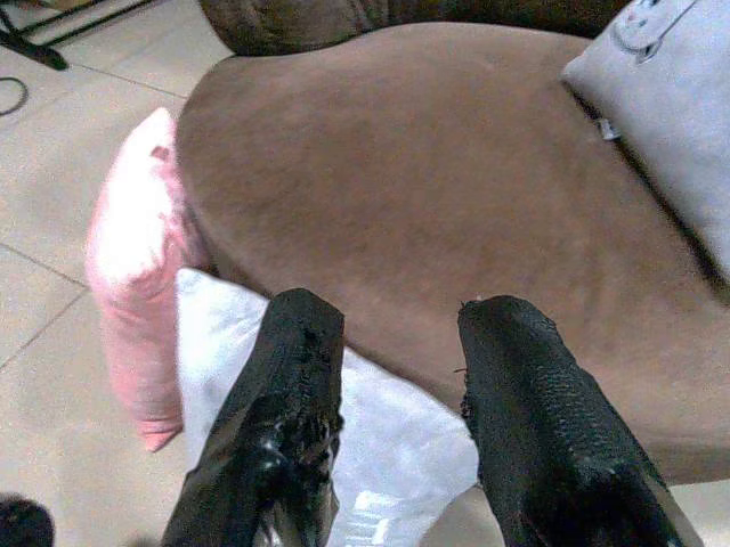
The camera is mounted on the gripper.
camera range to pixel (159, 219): 0.45 m
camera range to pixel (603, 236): 0.35 m
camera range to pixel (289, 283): 0.37 m
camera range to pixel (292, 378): 0.07 m
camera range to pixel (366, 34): 0.61 m
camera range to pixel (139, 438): 0.65 m
